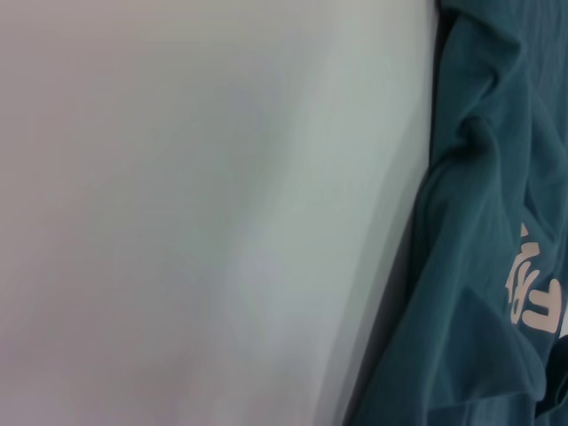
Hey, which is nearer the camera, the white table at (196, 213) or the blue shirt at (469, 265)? white table
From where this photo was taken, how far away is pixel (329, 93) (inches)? 7.3
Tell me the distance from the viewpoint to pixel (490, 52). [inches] 10.3
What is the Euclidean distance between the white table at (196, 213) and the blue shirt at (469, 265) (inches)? 7.2
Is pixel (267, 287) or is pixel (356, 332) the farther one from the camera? pixel (356, 332)
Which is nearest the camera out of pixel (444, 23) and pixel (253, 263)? pixel (253, 263)
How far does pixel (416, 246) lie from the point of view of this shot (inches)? 9.9
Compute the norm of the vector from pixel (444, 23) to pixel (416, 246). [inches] 4.6
